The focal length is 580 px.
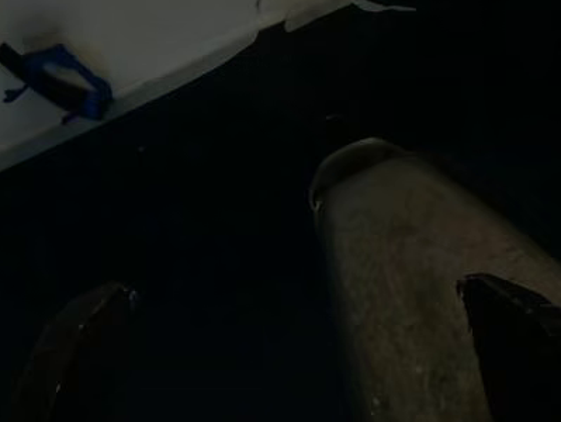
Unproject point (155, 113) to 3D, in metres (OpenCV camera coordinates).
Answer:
(-0.088, -0.069, 0.401)

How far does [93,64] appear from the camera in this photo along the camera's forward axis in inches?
15.50

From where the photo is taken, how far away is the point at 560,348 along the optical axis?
0.082 meters

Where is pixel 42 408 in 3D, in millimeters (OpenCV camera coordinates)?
(-30, 25, 70)

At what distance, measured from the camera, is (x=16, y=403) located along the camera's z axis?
71 millimetres

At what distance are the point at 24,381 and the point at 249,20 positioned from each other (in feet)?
1.198

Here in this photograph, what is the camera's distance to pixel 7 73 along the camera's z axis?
1.276 feet

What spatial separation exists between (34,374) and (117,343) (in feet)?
0.075

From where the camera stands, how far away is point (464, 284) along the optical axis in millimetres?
115

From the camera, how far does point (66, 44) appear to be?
39.1 centimetres

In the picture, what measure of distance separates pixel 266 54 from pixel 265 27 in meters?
0.019

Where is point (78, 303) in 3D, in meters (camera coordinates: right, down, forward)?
(-0.034, 0.015, 0.094)

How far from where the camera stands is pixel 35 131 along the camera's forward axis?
39.7 cm

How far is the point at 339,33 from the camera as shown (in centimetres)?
41.1

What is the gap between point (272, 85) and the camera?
16.08 inches
